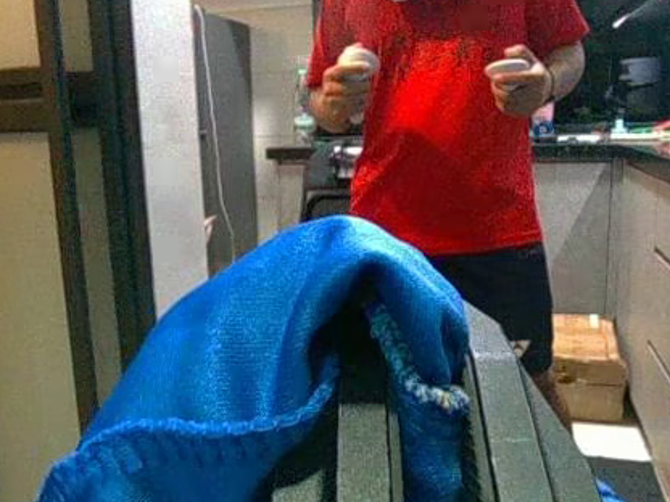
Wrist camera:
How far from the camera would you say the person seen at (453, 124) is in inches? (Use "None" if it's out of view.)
about 43 in
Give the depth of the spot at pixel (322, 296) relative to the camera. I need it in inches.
about 3 in
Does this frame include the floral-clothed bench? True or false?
false
